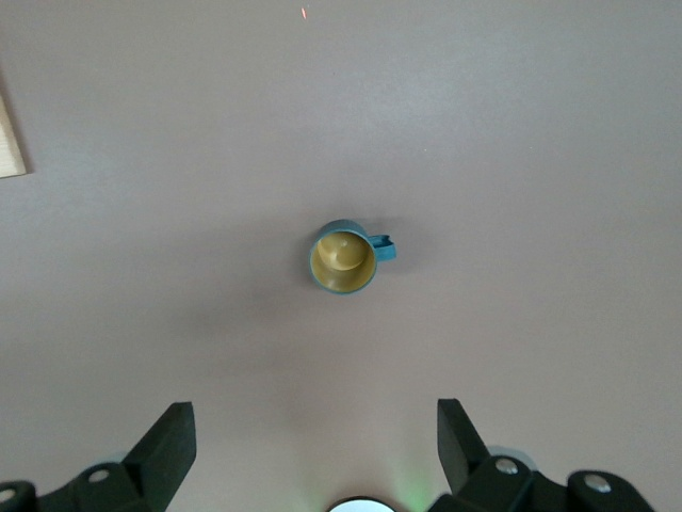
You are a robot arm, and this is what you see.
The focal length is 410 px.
### From the camera, how far is the cup at x=343, y=256 in cm?
58.2

### From the camera, how far is point x=638, y=296 in cm?
59.3

### From the camera, how far is point x=253, y=370 in cm?
63.5

### From the camera, how far is point x=51, y=176 in cm?
56.6

### From the camera, how far is point x=597, y=467 in cm?
66.7

